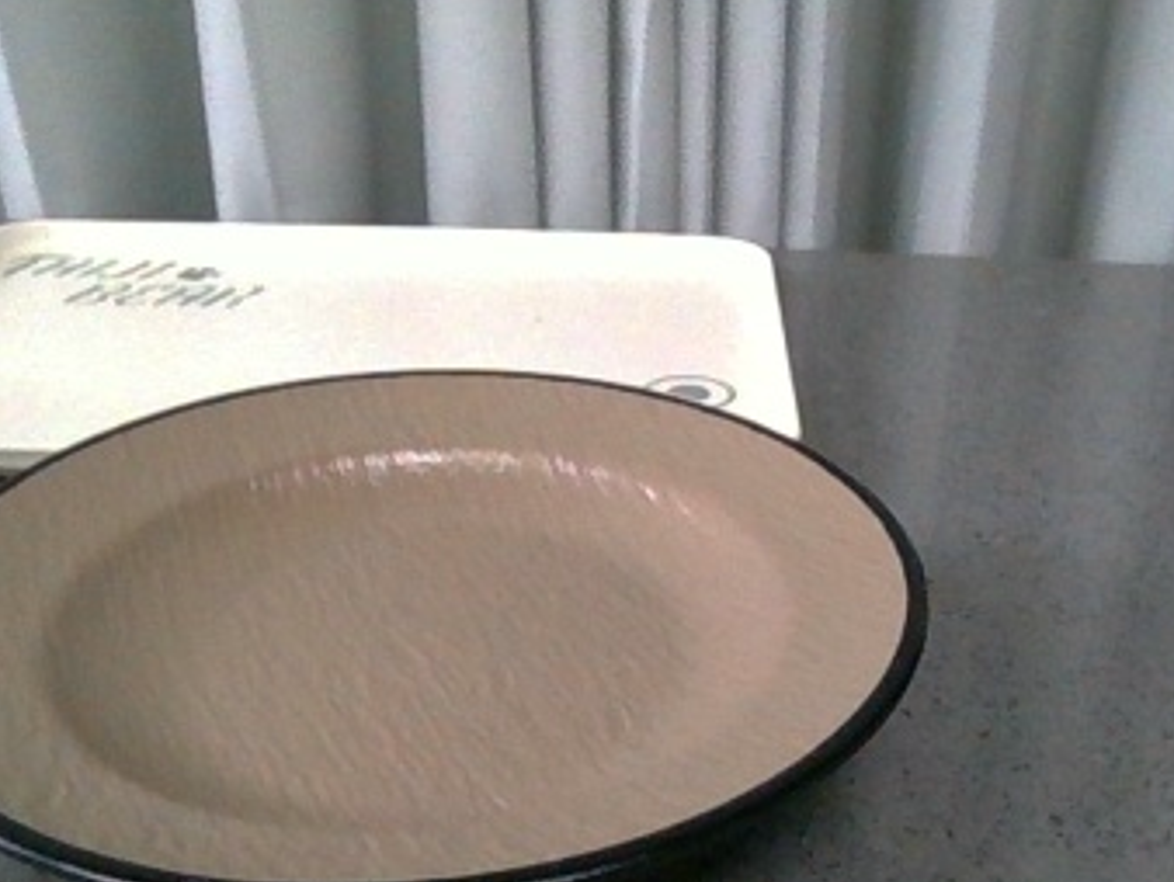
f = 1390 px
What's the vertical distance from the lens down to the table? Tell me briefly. The lens's height over the table is 194mm.
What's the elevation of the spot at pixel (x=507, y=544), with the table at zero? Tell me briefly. The spot at pixel (x=507, y=544) is 27mm above the table.
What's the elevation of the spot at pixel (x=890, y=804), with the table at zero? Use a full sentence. Measured up from the table, the spot at pixel (x=890, y=804) is at 0mm.
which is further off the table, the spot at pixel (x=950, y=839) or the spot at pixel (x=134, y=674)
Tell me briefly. The one that's higher is the spot at pixel (x=134, y=674).
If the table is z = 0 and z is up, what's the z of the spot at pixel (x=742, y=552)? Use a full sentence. Relative to the table, the height of the spot at pixel (x=742, y=552) is 35mm.
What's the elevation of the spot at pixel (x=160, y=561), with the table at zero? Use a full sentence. Relative to the table, the height of the spot at pixel (x=160, y=561) is 36mm.
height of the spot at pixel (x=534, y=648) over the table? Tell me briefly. The spot at pixel (x=534, y=648) is 24mm above the table.
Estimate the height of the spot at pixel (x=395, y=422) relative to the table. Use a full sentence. Measured up from the table, the spot at pixel (x=395, y=422) is at 46mm.
